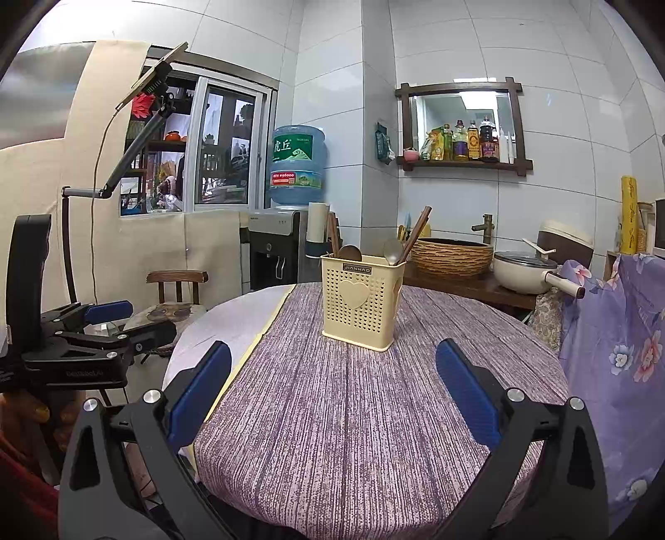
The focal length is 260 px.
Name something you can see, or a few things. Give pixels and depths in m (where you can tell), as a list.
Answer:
- wicker basket [451, 256]: 0.906 m
- cream perforated utensil holder [360, 302]: 0.432 m
- round table [353, 416]: 0.271 m
- wooden spoon [350, 252]: 0.482 m
- metal spoon [393, 251]: 0.432 m
- floral purple cloth [615, 353]

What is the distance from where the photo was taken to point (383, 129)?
1186mm

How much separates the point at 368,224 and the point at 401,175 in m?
0.45

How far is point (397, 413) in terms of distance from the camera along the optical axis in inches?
10.75

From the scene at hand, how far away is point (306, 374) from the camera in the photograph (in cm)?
35.6

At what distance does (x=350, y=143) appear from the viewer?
1.13 m

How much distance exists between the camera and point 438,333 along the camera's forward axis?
0.49m

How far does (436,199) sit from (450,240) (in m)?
0.26

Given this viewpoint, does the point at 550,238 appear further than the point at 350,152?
No

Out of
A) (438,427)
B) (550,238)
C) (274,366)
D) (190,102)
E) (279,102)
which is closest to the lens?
(438,427)

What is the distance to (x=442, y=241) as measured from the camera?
1.21 meters

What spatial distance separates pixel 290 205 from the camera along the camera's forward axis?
116.4 cm

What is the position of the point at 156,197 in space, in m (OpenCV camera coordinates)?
(-0.839, -0.340, 0.975)

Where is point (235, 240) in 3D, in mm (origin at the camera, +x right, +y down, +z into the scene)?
(-483, -142, 1202)

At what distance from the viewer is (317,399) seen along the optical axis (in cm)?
30.0

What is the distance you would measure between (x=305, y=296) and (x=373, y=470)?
1.748 ft

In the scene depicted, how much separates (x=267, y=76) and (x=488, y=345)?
1.59 m
